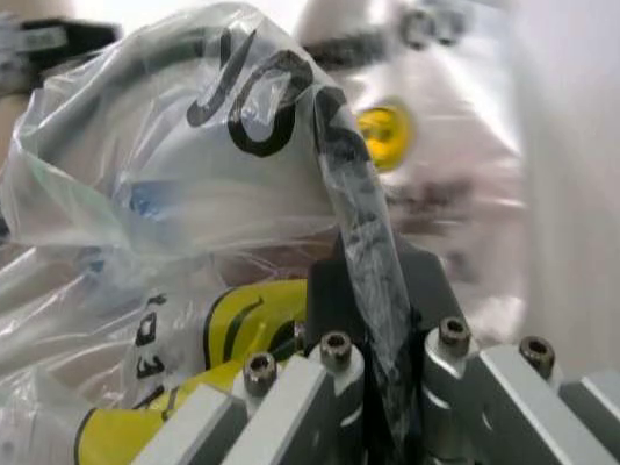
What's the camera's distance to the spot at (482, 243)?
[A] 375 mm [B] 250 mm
A
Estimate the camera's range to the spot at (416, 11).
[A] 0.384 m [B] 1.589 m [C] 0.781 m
A
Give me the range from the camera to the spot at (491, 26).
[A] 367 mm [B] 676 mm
A
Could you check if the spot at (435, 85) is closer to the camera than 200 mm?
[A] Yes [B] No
B
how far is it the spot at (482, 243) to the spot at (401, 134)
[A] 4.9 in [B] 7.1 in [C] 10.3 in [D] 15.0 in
A
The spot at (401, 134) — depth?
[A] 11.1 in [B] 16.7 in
B
